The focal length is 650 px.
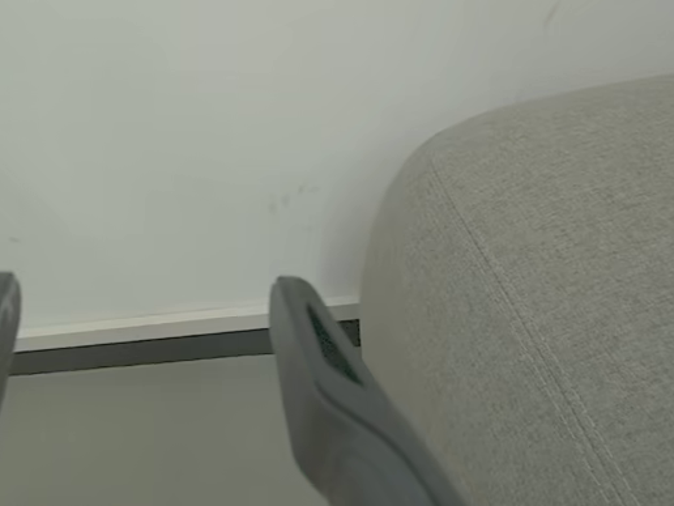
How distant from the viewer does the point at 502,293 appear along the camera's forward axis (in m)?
0.34

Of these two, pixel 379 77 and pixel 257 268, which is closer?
pixel 379 77

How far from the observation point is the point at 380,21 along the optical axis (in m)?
0.56

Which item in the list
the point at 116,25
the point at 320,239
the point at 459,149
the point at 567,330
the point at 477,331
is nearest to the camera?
the point at 567,330

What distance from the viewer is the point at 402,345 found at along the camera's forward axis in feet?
1.33

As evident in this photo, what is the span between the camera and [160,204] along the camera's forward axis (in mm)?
619

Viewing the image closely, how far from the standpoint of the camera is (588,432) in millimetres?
274

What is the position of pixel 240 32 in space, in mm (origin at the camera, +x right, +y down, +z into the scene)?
(-81, -188, 537)

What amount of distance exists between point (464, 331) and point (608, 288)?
0.219 ft

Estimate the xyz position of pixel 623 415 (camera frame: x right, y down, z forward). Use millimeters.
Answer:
(103, 60, 271)

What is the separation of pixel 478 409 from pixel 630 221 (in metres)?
0.11

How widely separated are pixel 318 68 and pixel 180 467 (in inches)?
16.01

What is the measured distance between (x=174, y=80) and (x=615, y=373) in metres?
0.41

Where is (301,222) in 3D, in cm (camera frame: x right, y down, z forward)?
(-3.8, -3.1, 65.9)

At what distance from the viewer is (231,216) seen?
2.101ft

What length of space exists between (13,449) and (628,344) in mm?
600

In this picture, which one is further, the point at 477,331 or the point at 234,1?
the point at 234,1

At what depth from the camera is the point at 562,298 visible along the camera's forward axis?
1.052 feet

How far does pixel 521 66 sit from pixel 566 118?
188 mm

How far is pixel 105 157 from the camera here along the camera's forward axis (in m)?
0.58

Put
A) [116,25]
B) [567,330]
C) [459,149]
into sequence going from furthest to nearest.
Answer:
[116,25]
[459,149]
[567,330]

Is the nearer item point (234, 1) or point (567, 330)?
point (567, 330)

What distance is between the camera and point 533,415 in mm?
294
